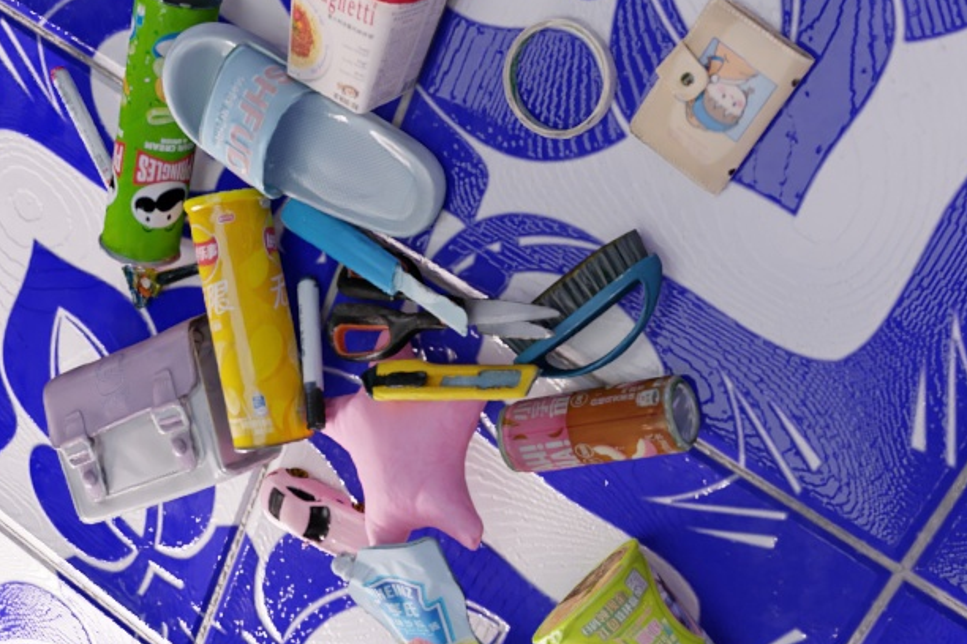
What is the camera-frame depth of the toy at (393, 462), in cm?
115.3
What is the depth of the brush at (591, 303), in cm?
107.2
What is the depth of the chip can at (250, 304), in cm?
120.6
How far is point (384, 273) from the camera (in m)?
1.13
